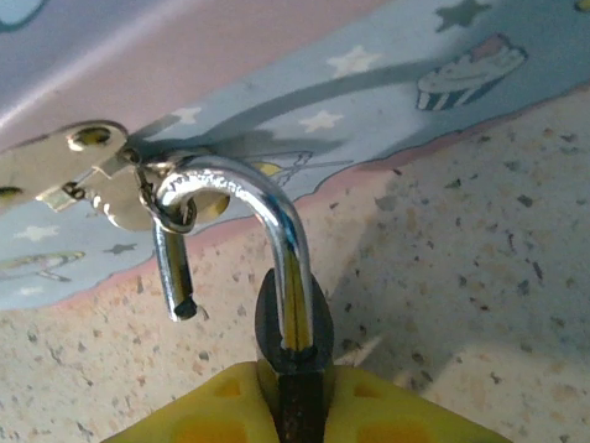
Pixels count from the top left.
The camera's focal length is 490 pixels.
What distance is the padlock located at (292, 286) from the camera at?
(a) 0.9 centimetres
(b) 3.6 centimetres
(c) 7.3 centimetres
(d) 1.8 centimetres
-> c
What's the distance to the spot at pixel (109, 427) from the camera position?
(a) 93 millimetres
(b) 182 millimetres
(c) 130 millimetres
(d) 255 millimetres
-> c
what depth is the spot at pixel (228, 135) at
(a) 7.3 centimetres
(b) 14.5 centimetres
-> a
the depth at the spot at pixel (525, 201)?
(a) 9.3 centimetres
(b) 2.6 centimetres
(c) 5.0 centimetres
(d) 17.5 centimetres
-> a
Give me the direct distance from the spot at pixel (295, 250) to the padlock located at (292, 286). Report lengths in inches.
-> 0.2 inches
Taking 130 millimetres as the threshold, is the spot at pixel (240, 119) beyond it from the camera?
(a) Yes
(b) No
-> b
